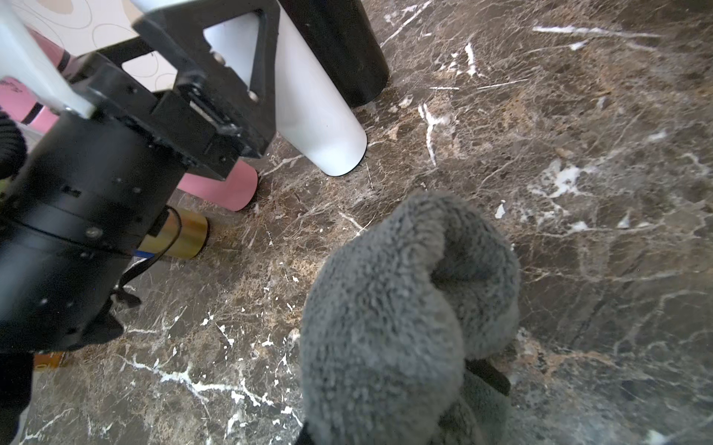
I need to know if the thermos @ 319,115 is closer than 50 centimeters to the camera. yes
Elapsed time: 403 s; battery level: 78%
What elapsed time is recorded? The recorded elapsed time is 403 s.
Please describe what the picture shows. The picture shows a soft, fuzzy cloth-like item in front of a brown marbled surface with white veins, with robotic equipment on the left and several cylindrical containers near the top left.
Is the separation between point 105,190 and the camera under 20 centimeters? yes
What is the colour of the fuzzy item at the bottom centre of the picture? The fuzzy item is grey.
Camera distance of point 152,313? 37.2 centimeters
Camera-wise, point 536,328 or point 65,169, which is closer? point 65,169
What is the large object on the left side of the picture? It is a piece of black robotic equipment, with a cylindrical body and a jointed mechanism.
